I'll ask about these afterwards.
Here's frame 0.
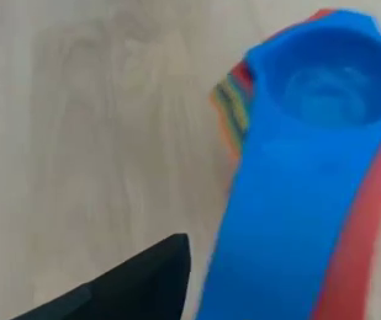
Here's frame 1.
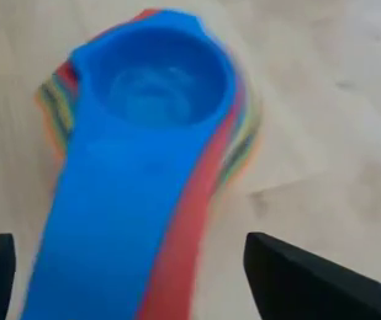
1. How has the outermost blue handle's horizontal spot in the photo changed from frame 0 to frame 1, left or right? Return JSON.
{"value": "left"}
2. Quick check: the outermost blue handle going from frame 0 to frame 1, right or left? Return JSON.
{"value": "left"}
